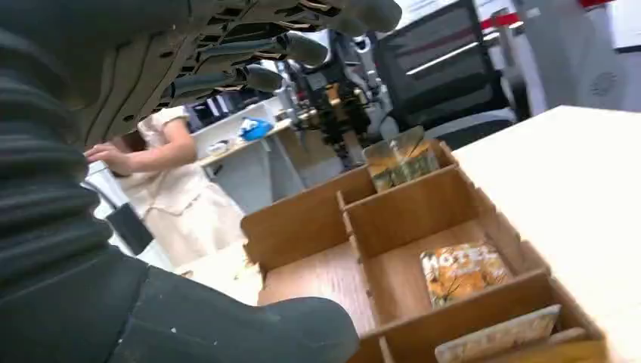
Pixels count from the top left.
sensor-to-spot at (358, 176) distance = 29.1 cm
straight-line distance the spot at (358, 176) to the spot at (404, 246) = 7.3 cm
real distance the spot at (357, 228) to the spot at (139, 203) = 77.1 cm
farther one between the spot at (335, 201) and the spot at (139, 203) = the spot at (139, 203)
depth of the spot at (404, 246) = 28.0 cm
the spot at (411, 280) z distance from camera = 25.1 cm
